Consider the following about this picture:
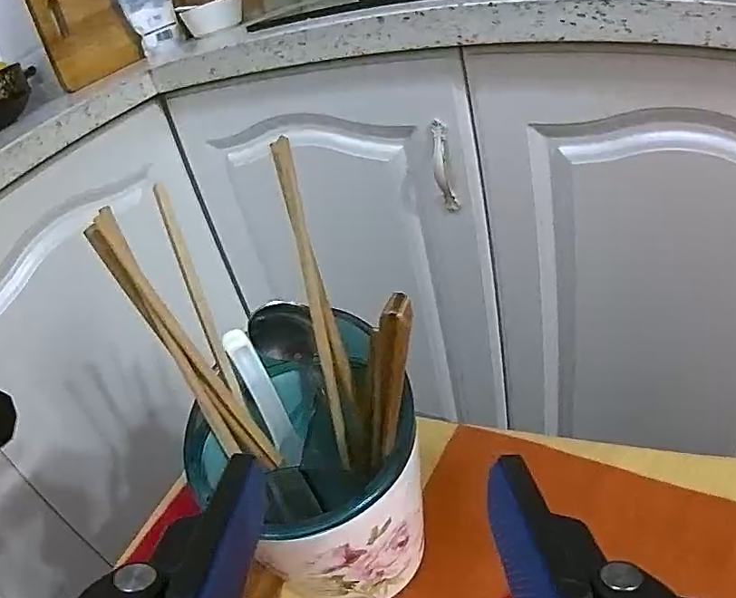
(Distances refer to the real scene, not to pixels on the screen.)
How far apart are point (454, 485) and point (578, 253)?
0.338 meters

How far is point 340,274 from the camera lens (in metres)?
0.796

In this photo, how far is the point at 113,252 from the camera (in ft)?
0.808

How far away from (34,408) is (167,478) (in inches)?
11.25

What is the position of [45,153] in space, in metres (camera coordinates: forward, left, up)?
(0.578, 0.387, 0.180)

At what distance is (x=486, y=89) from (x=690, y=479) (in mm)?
404

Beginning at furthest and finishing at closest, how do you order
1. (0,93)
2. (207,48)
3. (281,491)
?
(0,93)
(207,48)
(281,491)

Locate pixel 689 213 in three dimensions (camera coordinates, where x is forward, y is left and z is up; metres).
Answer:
(0.492, -0.322, 0.090)

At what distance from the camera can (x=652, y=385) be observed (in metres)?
0.641

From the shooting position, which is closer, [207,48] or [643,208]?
[643,208]

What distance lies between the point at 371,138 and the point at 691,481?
19.24 inches

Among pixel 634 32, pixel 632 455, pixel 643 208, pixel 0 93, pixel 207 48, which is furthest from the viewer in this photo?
pixel 0 93

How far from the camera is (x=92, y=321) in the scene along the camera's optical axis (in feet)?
2.280

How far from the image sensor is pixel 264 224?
2.656 feet

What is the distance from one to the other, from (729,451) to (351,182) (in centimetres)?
63.0

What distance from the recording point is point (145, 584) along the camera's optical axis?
0.076 m

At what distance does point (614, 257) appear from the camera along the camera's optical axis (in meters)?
0.568

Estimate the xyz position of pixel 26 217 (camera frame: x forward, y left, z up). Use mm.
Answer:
(589, 417, 104)

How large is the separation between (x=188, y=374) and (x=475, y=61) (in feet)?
1.356

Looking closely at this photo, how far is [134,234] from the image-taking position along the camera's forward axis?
743 millimetres

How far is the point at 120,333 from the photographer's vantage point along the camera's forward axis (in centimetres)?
73.9

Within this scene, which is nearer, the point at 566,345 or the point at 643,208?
the point at 643,208

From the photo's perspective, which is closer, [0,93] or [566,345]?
[566,345]
